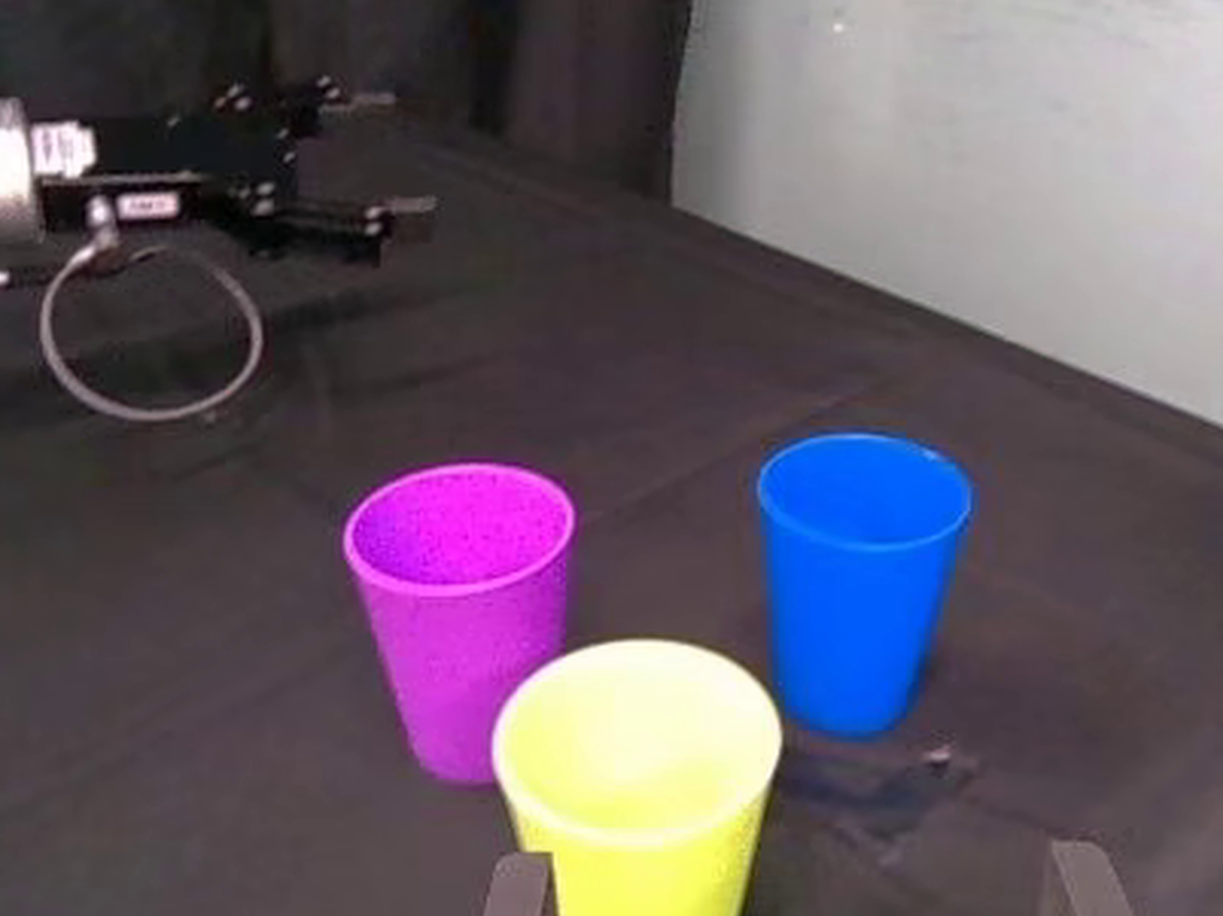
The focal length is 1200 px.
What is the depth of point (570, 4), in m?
1.002
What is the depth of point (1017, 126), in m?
0.895
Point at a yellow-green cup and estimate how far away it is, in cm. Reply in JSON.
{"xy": [634, 744], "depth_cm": 30.3}
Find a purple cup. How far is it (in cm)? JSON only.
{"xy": [457, 549], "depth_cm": 37.6}
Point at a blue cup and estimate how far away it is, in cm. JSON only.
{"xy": [865, 515], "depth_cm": 40.4}
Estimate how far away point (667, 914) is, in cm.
26.5
